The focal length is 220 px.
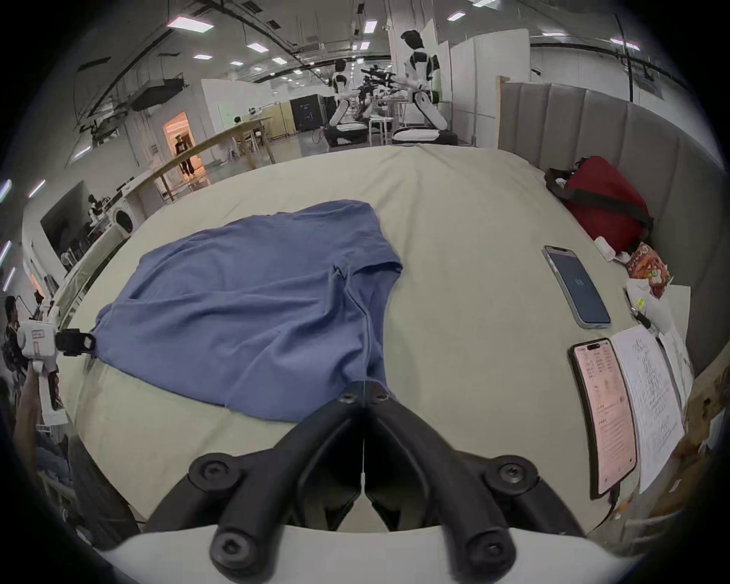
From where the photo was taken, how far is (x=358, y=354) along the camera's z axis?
6.43 inches

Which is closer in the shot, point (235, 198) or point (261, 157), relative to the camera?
point (235, 198)

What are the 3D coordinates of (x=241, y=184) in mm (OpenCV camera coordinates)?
(-471, -410, 671)

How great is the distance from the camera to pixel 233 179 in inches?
31.72

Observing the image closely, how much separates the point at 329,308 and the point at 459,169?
54.6 centimetres

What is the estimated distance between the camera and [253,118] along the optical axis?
474.7 cm

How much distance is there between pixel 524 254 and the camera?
0.247 meters

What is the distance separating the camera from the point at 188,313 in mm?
226

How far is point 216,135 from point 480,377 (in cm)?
208.4

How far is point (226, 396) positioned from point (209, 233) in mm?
385

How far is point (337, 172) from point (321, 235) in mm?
351

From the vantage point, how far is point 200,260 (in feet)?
1.069

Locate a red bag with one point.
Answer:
[599,201]

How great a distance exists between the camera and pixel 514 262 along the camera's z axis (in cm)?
23.8

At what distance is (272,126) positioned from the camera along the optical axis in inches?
211.91

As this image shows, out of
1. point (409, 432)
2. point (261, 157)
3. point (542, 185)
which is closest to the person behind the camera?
point (409, 432)

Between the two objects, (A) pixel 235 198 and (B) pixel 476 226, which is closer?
(B) pixel 476 226

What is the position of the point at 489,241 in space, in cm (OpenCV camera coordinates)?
(17.8, -7.3, 27.1)
